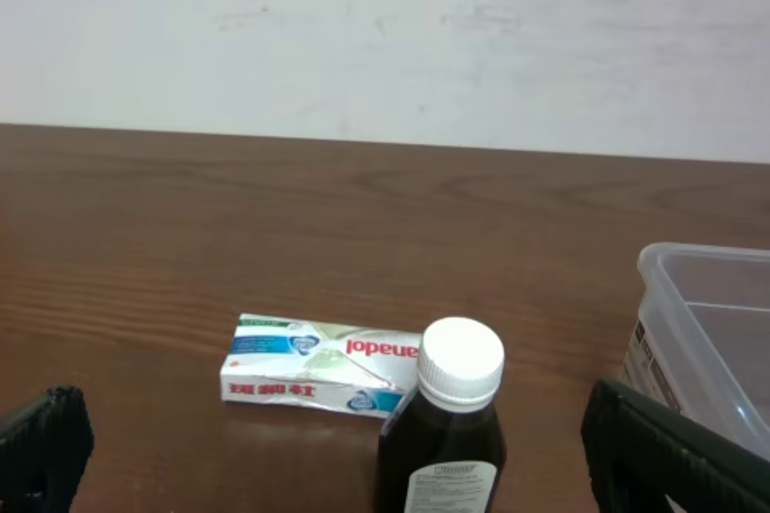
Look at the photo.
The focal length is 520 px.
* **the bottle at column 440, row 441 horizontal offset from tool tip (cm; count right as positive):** +4.3
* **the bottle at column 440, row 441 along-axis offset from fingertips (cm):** 6.7
